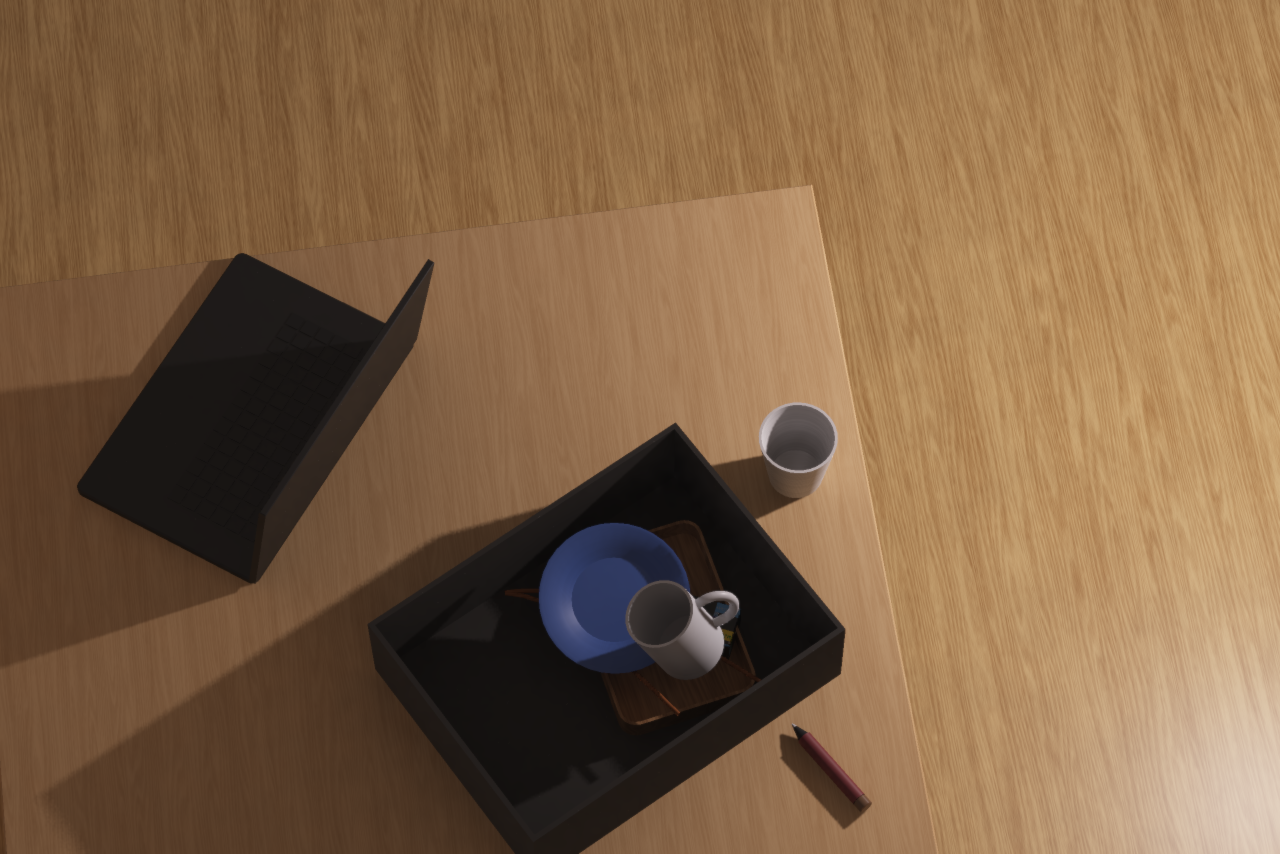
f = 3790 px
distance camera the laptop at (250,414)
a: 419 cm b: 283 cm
a

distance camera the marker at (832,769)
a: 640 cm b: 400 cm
b

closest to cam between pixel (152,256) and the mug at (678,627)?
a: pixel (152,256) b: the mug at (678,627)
b

